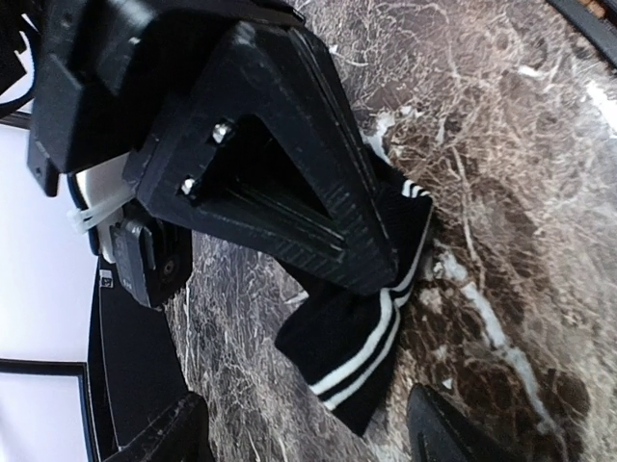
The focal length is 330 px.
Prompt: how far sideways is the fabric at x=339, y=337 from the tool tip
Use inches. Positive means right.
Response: 0.4

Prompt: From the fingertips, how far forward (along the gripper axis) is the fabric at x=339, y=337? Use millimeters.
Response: 17

